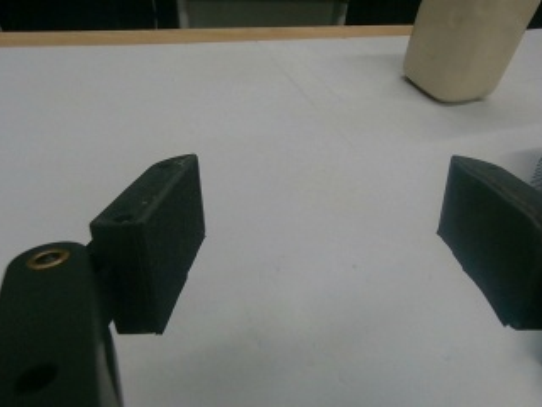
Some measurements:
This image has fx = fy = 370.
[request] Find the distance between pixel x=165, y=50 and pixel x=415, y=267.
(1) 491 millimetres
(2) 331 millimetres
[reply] 2
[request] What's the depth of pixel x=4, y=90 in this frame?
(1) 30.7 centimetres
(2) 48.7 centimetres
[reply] 1
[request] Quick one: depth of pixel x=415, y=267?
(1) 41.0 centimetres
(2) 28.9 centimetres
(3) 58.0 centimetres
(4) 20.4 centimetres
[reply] 4
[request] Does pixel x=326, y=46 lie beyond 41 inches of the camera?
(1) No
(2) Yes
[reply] 1
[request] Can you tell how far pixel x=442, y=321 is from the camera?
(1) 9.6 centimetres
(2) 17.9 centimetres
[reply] 2
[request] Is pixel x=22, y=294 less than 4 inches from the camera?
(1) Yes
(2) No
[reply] 1
